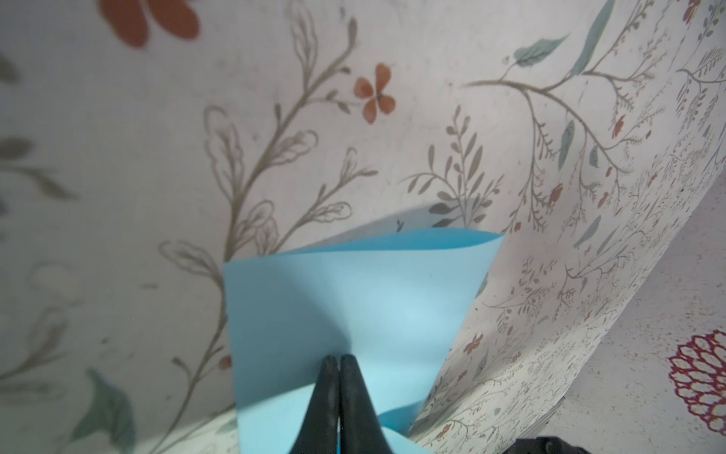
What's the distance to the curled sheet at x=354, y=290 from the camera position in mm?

Its depth is about 82 mm.

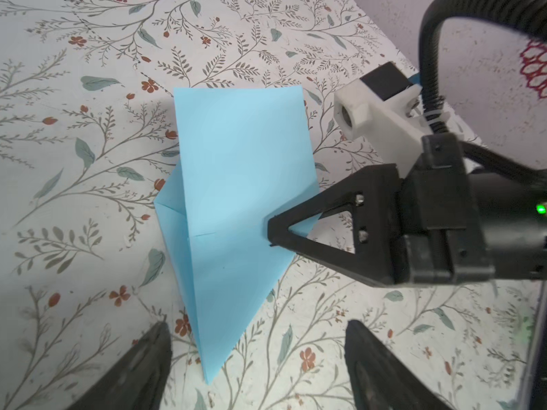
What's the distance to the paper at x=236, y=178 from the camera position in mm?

Its depth is about 173 mm.

